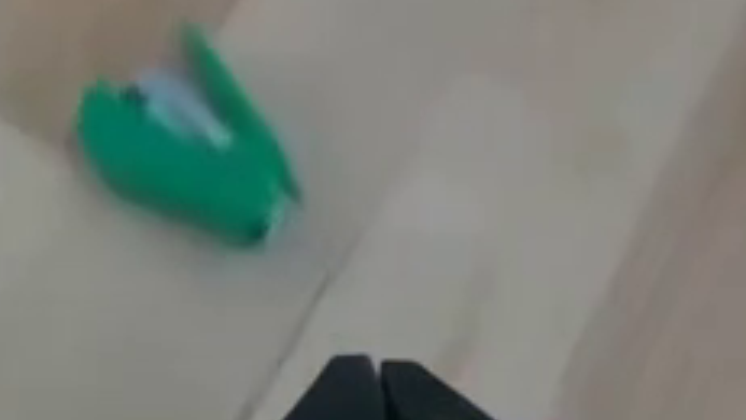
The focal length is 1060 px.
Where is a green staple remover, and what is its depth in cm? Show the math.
Position in the image: (182, 147)
Edges: (137, 83), (250, 244)
Size in pixels = sqrt((250 - 137)^2 + (244 - 83)^2) = 197 px
Real size: about 3.5 cm
Distance = focal length * real size / size in pixels = 1060 * 3.5 / 197 = 18.8 cm
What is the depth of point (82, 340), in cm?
18.6
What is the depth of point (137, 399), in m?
0.18
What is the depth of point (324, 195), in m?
0.19
